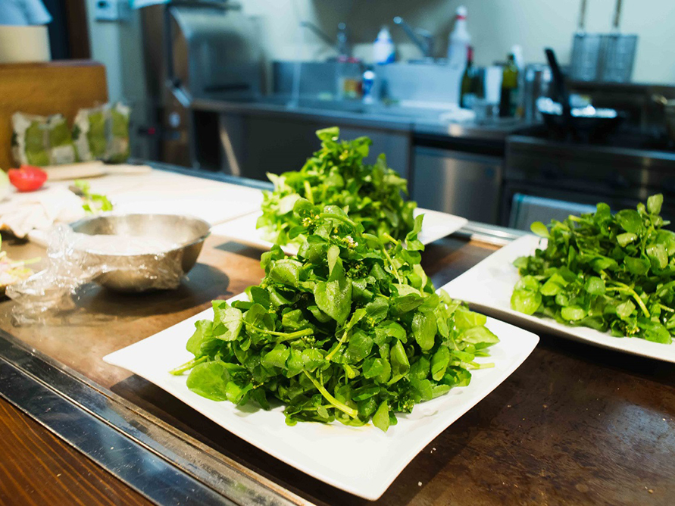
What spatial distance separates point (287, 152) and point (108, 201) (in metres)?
2.50

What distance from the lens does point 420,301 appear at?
2.18 feet

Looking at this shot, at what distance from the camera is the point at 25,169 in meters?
1.72

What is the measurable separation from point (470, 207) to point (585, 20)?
1277 millimetres

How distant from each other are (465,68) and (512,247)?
2.63m

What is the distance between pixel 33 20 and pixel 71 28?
47 cm

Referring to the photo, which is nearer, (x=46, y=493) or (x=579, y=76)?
(x=46, y=493)

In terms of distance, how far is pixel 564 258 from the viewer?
97 cm

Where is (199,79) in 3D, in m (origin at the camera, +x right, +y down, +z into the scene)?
(-0.96, -1.20, 4.19)

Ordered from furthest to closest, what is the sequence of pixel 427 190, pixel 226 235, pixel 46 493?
1. pixel 427 190
2. pixel 226 235
3. pixel 46 493

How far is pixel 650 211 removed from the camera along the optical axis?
945 millimetres

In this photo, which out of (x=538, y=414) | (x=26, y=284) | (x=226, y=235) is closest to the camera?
(x=538, y=414)

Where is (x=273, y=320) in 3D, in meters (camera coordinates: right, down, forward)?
(-0.07, 0.08, 0.68)

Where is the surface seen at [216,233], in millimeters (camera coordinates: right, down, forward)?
(-263, -42, 1312)

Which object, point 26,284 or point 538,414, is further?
point 26,284

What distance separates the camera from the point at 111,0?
4307 mm

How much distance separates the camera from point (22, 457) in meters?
0.67

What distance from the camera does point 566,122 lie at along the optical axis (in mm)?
2770

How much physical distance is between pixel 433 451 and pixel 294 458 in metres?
0.17

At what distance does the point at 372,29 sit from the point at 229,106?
1164 mm

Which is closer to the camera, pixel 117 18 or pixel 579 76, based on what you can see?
pixel 579 76

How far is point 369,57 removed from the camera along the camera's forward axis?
4.31 meters

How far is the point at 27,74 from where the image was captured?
6.69 feet
